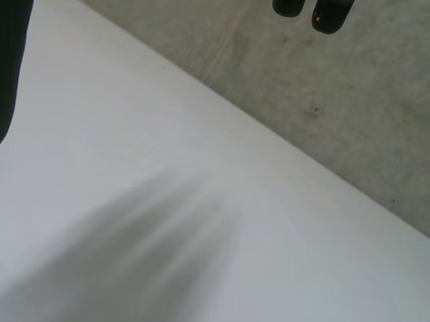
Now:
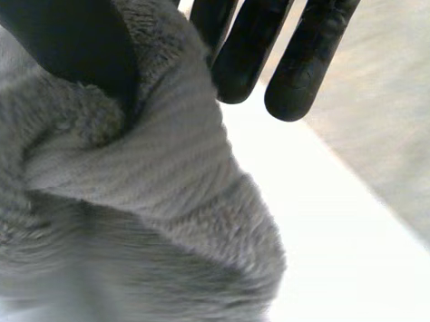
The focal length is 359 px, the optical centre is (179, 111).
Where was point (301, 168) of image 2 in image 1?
[152, 71]
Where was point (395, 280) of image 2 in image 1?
[236, 138]
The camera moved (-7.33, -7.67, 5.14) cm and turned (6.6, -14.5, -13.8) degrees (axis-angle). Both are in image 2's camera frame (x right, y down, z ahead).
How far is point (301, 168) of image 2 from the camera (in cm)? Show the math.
Match in image 1: (152, 71)
Lens distortion: small
With the camera's turn undone = (152, 71) rotated by (-6.6, 14.5, 13.8) degrees = (248, 118)
Disparity in x = 248 − 301 = -53 px
Pixels from centre = 248 − 179 = 69 px
Depth = (focal length × move right − pixels from centre × move ahead) / disparity = (359 × (-7.33) − 69 × 5.14) / (-53) = (-2631.47 − 354.66) / (-53) = -2986.13 / (-53) = 56.3 cm
